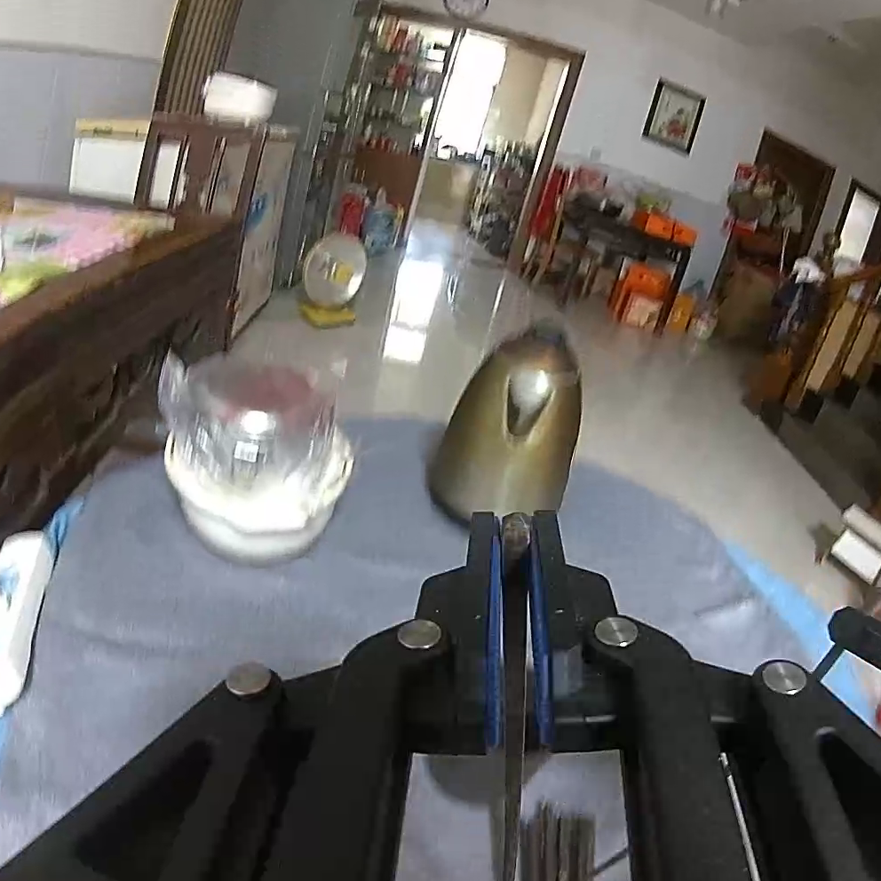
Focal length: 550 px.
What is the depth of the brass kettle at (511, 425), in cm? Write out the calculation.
Actual span: about 13.5 cm
Endpoints: (452, 410), (576, 443)
Span in the image = sqrt((576 - 452)^2 + (443 - 410)^2) = 128 px
Distance = focal length * actual span / span in the image = 550 * 13.5 / 128 = 58.0 cm
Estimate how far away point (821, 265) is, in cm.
267.1
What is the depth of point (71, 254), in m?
0.453
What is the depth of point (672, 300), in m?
4.111
